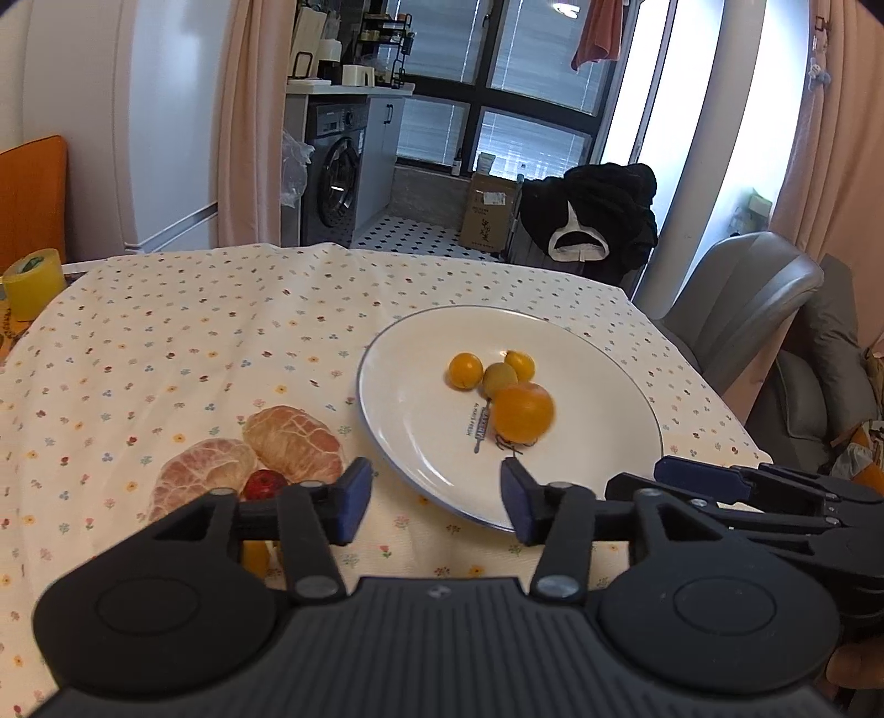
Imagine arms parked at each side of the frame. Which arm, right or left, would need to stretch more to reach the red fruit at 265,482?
right
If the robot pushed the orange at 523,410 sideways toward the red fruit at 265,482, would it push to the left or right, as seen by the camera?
left
